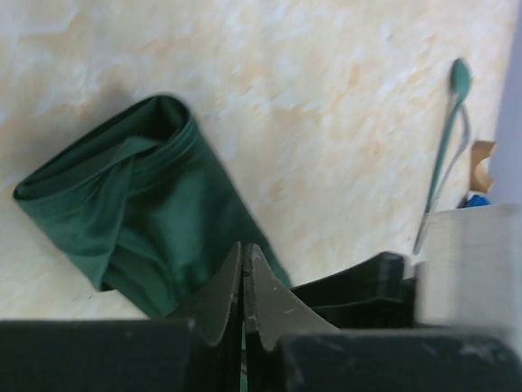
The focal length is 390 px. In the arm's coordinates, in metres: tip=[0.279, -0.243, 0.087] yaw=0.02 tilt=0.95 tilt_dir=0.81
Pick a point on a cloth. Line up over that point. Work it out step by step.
Cloth: pixel (132, 202)
Where the gripper would land: (156, 220)
Offset right in the image ≈ -0.009 m
Offset up in the image ≈ 0.009 m
Image right, in the arm's axes = (cos(yaw), sin(yaw)) = (cos(0.02), sin(0.02)) = (1.000, 0.020)
Image up, in the arm's axes = (-sin(yaw), cos(yaw)) = (-0.020, 1.000)
Move = offset right * image right + offset up * image up = -0.009 * (1.000, 0.020) + 0.009 * (-0.020, 1.000) = (-0.009, 0.009) m
Target = tip + move = (0.279, -0.243) + (-0.009, 0.009) = (0.270, -0.234) m
Distance to move = sqrt((-0.009)^2 + 0.009^2) = 0.013 m
Lined up already (within 0.02 m)? 0.013 < 0.02, so yes
